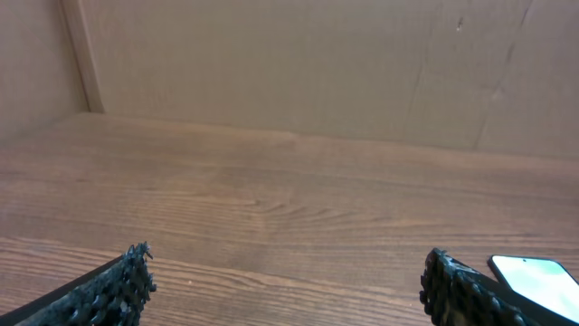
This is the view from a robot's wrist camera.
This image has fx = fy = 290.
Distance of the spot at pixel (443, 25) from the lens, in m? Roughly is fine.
~0.51m

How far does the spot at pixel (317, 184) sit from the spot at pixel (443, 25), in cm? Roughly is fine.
~35cm

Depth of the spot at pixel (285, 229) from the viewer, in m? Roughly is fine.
~0.36m

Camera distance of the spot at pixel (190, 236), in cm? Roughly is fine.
~34cm

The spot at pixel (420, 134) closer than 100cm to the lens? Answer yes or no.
yes

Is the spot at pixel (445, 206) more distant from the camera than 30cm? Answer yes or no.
yes

